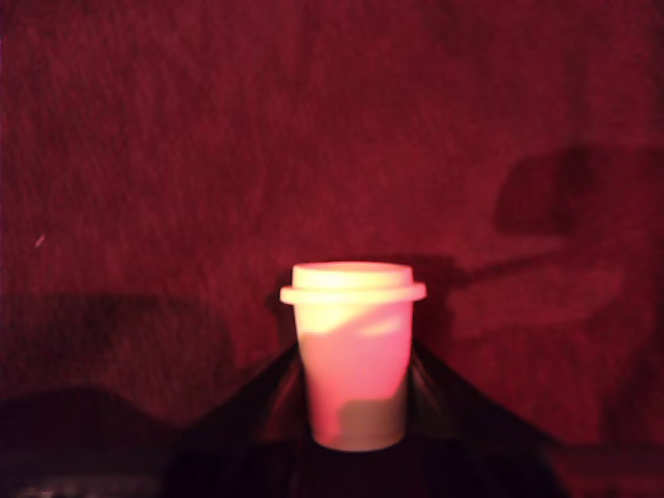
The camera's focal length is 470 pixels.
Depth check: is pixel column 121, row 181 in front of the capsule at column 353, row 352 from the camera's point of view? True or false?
false
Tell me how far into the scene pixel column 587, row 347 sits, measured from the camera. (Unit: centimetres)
about 13.7 centimetres
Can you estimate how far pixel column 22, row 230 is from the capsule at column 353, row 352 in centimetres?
about 10.0 centimetres
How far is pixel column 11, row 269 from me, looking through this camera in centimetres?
about 13.0 centimetres
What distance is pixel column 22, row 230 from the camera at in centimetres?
about 13.2 centimetres
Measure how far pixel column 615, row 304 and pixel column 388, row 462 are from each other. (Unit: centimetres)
about 8.1 centimetres
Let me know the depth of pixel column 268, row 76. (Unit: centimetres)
about 14.4 centimetres
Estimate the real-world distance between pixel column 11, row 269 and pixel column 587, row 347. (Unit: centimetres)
about 16.5 centimetres
